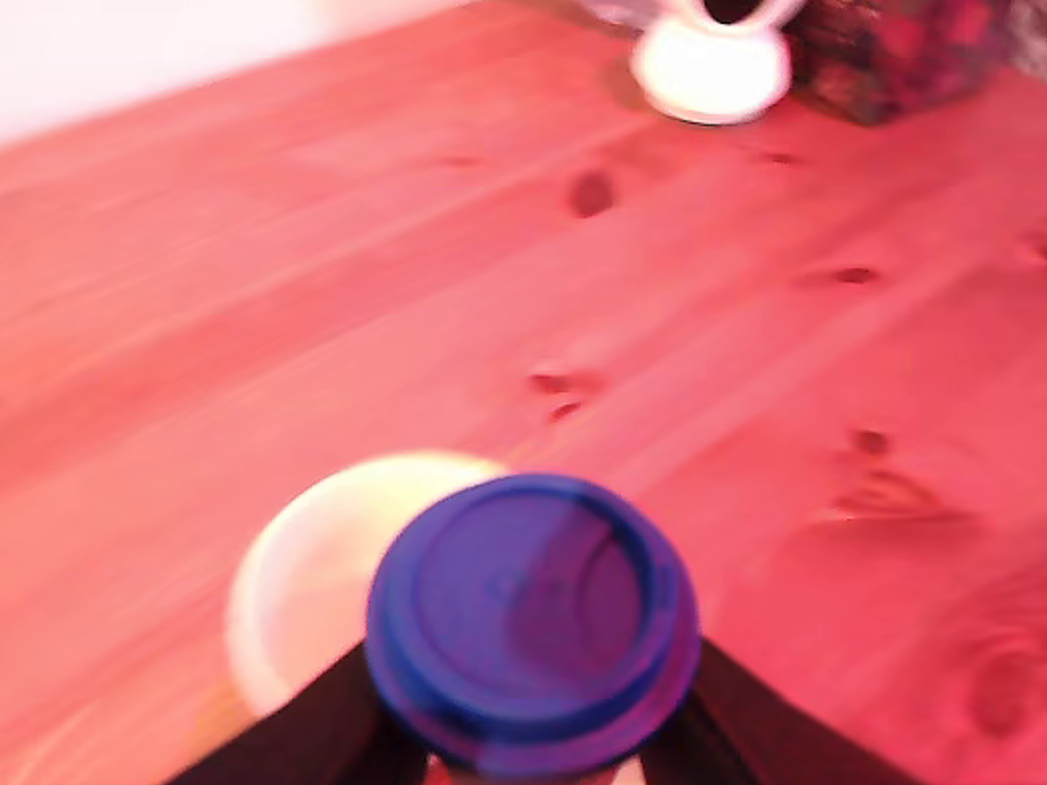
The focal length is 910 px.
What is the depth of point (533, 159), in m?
0.479
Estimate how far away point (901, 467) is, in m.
0.346
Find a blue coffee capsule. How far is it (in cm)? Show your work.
Pixel: (531, 619)
Edge pixels: (418, 515), (644, 742)
Size in the image = √((644 − 418)² + (742 − 515)²) = 320 px
Actual size ≈ 3.2 cm
Depth = focal length × actual size / size in the image = 910 × 3.2 / 320 = 9.1 cm
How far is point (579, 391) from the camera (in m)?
0.367
